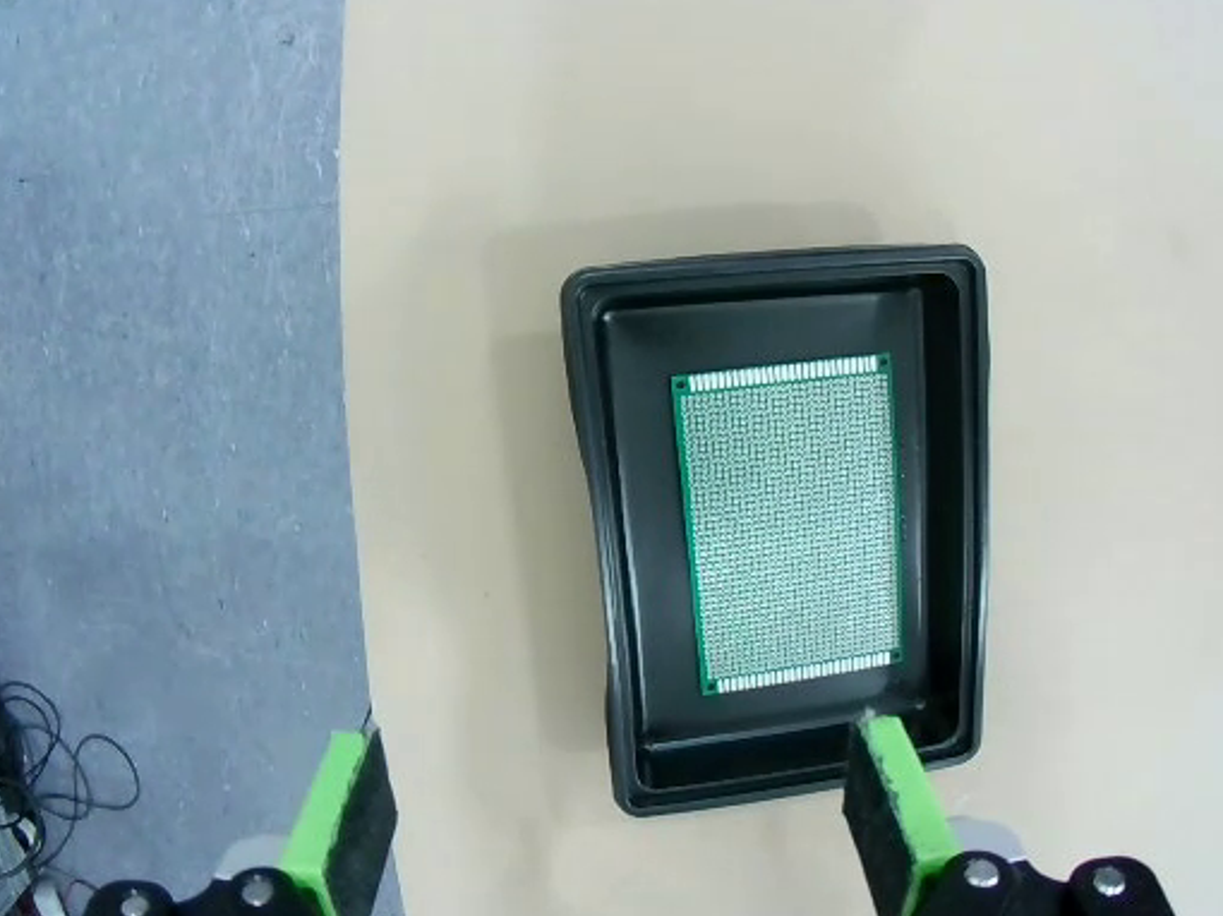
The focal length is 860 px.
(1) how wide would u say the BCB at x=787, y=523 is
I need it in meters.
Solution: 0.081 meters
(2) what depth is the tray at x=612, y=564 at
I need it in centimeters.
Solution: 27.4 centimeters
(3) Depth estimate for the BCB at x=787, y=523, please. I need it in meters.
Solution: 0.305 meters
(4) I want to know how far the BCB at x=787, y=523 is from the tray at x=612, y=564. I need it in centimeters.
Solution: 7.1 centimeters
